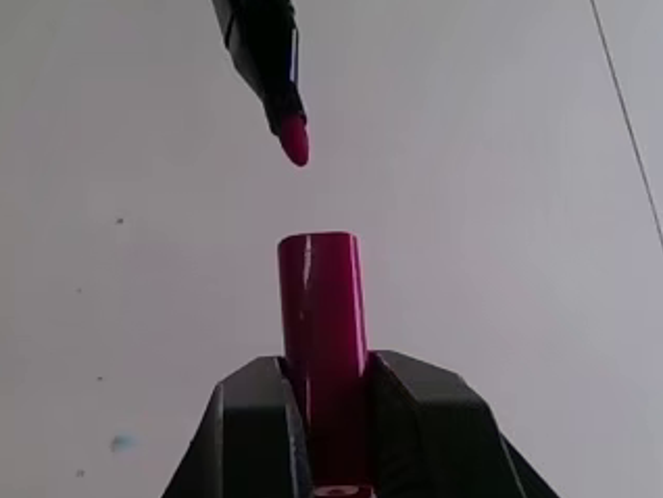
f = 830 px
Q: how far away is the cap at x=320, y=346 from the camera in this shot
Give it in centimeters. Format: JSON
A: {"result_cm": 9.9}
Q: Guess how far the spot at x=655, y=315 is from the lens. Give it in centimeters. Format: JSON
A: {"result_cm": 29.4}
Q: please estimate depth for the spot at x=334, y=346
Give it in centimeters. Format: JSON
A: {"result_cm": 9.9}
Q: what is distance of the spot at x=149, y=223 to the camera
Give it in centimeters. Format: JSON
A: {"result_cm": 19.4}
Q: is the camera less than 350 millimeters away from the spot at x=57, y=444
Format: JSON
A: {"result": true}
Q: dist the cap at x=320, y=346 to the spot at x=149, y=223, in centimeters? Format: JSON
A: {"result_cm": 10.6}
